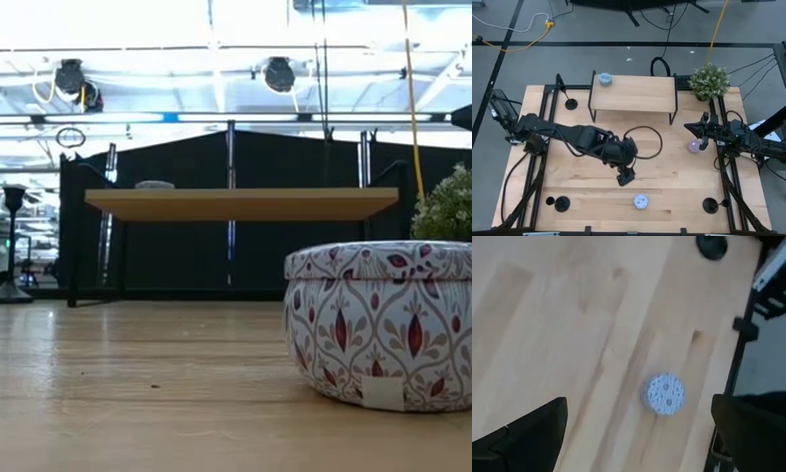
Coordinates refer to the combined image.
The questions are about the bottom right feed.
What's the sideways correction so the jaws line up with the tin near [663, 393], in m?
0.057m right
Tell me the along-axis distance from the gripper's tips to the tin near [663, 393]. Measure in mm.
Around 198mm
